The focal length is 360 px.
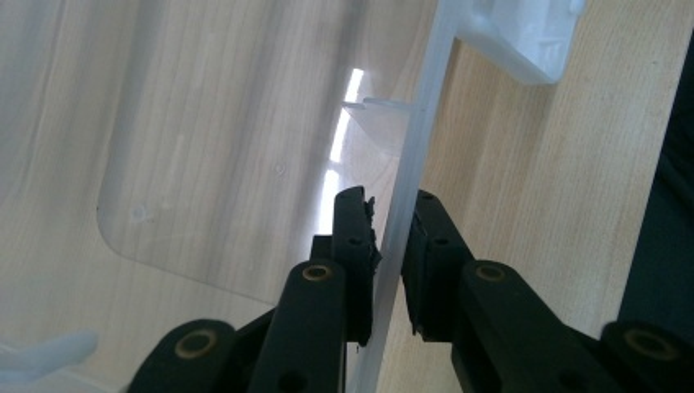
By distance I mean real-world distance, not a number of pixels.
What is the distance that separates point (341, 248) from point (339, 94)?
0.12m

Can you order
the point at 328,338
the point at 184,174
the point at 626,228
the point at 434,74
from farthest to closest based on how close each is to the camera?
the point at 184,174, the point at 626,228, the point at 434,74, the point at 328,338

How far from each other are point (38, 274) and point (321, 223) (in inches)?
7.29

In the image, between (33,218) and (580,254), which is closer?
(580,254)

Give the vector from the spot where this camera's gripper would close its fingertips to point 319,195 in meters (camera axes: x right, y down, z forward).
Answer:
(-0.024, -0.008, 0.074)

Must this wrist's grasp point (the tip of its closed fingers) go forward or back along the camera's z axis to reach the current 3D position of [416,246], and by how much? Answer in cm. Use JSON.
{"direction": "back", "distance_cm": 2.9}

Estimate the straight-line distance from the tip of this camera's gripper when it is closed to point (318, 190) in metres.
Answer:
0.08

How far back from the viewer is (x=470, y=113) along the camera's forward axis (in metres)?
0.17

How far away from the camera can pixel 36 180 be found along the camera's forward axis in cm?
22.1

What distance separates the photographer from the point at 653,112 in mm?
159

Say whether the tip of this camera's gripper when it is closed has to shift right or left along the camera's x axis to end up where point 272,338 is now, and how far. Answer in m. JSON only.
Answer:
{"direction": "left", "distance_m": 0.022}

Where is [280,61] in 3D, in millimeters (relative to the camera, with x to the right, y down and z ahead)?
(-36, -73, 192)

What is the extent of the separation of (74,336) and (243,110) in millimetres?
172

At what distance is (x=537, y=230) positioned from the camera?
16.8cm

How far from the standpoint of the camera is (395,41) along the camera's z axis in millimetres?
181

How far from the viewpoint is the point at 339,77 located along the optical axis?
186 mm

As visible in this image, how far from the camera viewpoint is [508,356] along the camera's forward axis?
0.05 meters

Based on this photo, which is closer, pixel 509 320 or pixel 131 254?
pixel 509 320

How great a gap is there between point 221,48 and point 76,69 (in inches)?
3.86

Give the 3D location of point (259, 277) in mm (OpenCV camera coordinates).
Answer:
(-48, 44, 193)

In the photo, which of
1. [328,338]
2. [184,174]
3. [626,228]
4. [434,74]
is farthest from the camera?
[184,174]

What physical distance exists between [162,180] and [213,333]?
0.17m

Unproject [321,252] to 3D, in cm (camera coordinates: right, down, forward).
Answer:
(-0.6, 1.4, 8.8)

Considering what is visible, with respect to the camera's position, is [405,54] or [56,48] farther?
[56,48]

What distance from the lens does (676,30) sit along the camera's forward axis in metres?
0.16

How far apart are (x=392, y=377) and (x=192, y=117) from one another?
177 millimetres

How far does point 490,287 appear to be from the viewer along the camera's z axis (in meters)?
0.07
